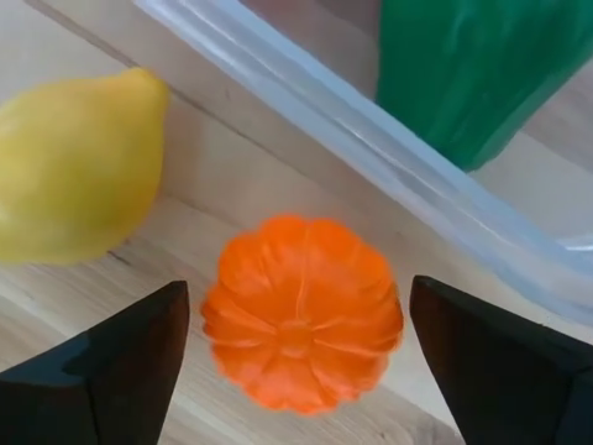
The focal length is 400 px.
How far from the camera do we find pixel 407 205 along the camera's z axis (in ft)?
0.403

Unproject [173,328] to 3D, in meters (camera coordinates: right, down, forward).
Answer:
(-0.028, 0.024, 0.089)

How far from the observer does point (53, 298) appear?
125 mm

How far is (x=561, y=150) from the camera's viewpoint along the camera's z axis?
0.400ft

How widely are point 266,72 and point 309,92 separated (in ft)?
0.046

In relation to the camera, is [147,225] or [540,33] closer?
[540,33]

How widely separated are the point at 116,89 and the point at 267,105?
0.146 feet

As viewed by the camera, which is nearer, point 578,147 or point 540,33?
point 540,33

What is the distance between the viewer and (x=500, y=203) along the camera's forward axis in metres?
0.123

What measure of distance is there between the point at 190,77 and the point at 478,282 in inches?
4.20

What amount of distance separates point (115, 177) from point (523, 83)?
99 millimetres

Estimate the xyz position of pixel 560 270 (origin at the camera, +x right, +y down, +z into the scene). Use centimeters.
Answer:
(7.8, 1.4, 12.6)

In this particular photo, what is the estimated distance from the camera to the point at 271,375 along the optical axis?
0.317 feet

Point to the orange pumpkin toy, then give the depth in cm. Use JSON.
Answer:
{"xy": [302, 313], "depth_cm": 9.3}

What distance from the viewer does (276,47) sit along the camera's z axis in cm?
11.8

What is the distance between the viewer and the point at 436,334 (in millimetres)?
95

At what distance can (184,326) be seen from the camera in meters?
0.097
